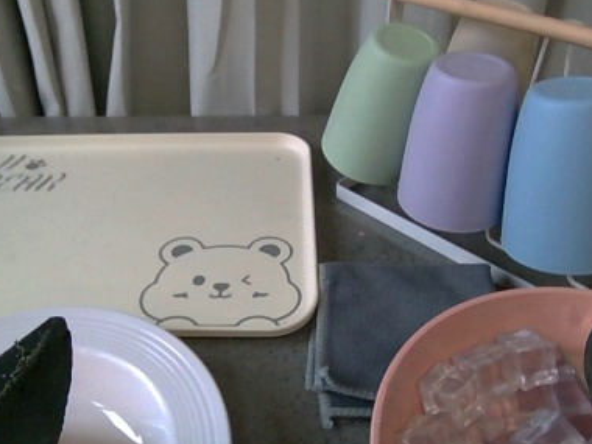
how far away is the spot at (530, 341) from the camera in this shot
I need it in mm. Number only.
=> 309
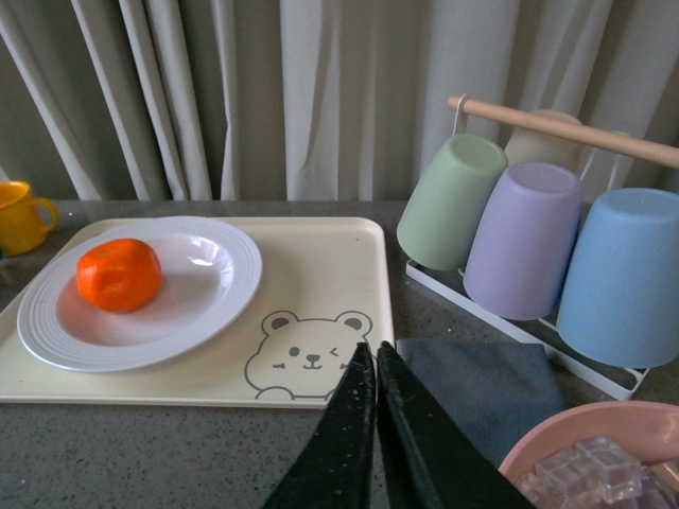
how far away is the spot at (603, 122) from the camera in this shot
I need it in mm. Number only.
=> 510
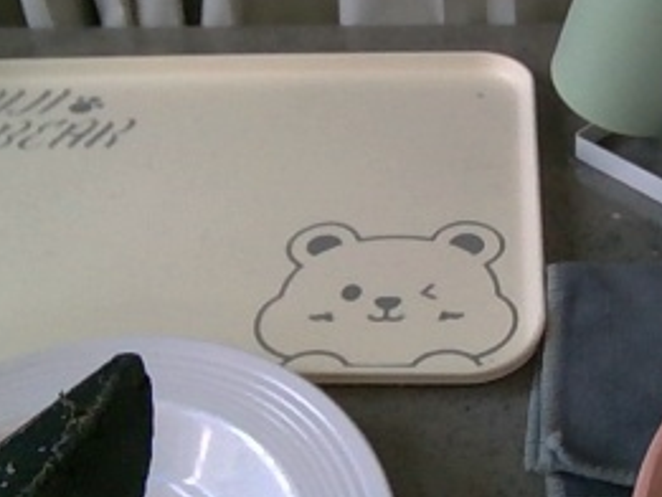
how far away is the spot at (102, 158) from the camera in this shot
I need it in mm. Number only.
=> 584
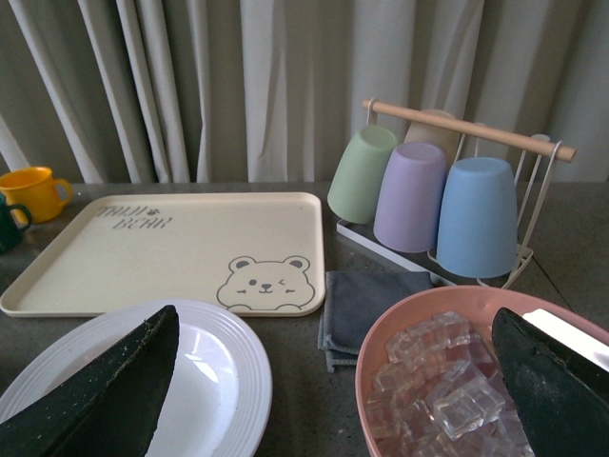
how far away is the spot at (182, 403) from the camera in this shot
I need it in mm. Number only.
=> 325
